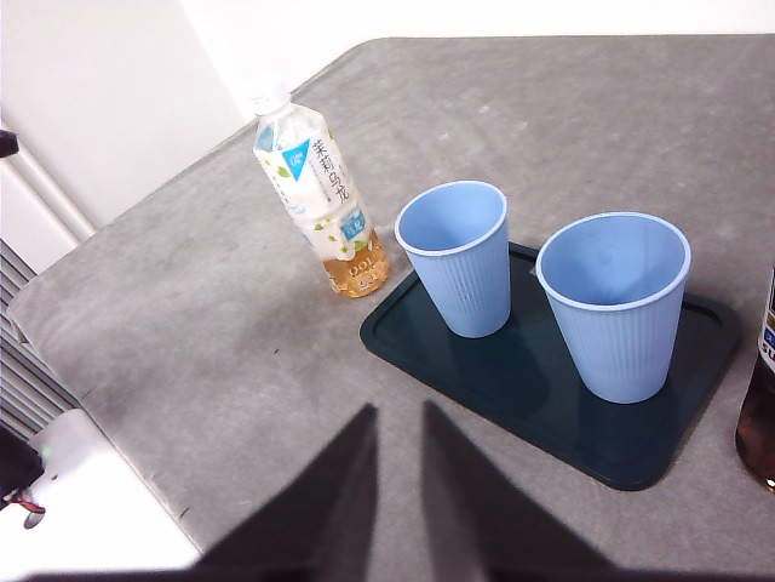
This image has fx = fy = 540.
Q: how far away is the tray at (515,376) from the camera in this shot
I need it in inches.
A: 15.6 inches.
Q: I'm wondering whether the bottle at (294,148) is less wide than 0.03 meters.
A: No.
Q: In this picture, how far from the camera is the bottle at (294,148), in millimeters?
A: 404 millimeters.
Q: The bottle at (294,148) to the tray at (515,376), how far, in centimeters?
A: 23.3 centimeters.
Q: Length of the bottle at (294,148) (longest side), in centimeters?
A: 19.8 centimeters.
